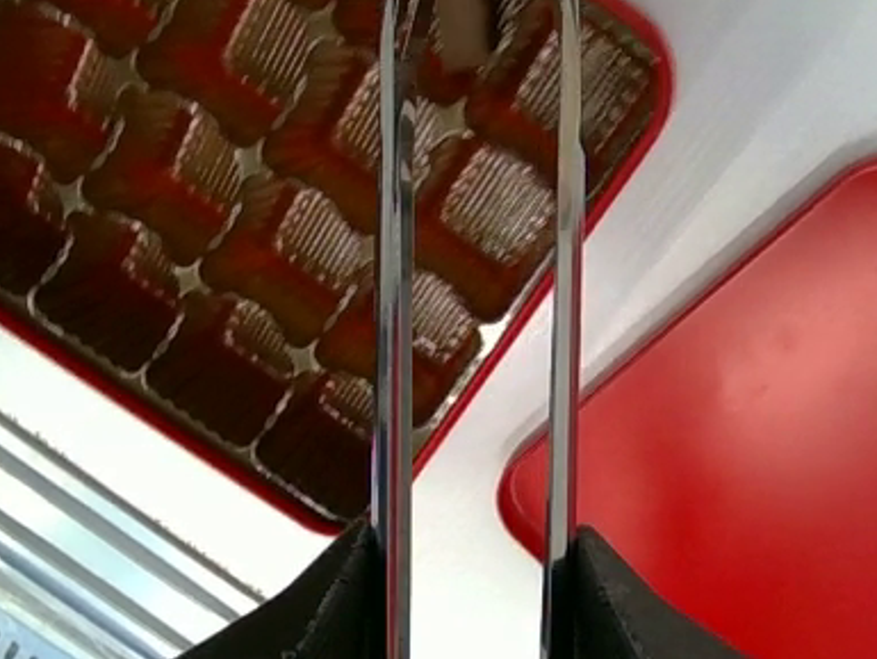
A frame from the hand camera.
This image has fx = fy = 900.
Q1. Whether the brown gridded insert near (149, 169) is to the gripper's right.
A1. no

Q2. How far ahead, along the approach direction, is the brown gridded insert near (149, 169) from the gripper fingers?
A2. 15.3 centimetres

